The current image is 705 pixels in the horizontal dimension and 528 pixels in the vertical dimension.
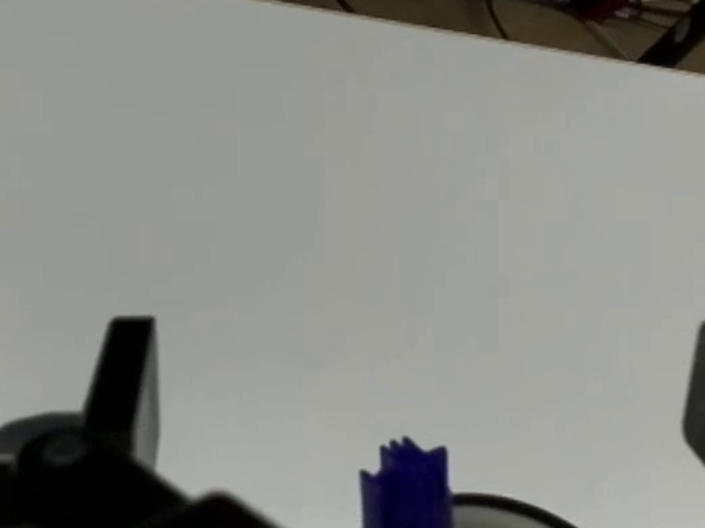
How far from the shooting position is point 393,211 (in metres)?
0.355

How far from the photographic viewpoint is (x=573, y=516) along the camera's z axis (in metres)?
0.330

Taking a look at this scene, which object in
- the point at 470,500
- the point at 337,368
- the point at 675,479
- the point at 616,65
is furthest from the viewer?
the point at 616,65

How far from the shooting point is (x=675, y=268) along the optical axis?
0.390 m

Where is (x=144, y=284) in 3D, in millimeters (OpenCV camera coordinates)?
(-66, 6, 309)

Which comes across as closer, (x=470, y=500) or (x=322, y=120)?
(x=470, y=500)

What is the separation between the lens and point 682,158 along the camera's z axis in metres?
0.415

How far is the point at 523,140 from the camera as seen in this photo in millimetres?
390

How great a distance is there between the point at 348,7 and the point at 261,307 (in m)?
1.065

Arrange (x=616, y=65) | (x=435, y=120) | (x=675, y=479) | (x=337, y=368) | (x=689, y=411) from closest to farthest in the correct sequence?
(x=689, y=411) → (x=337, y=368) → (x=675, y=479) → (x=435, y=120) → (x=616, y=65)

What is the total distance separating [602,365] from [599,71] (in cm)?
13.1

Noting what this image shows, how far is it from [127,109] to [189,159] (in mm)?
28

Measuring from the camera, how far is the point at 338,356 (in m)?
0.323

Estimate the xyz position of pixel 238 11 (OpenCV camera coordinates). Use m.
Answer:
(-0.043, -0.095, 0.368)

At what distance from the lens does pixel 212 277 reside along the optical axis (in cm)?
31.9

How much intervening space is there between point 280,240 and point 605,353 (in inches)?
4.79

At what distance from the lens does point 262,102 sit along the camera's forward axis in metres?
0.355

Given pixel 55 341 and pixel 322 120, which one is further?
pixel 322 120

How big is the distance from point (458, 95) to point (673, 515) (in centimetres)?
16.7

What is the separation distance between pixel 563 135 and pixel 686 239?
0.201 feet

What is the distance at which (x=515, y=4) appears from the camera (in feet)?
4.898

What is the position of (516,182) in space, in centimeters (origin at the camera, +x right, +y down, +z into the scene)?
(6.0, -3.1, 38.0)

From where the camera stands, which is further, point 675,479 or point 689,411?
point 675,479
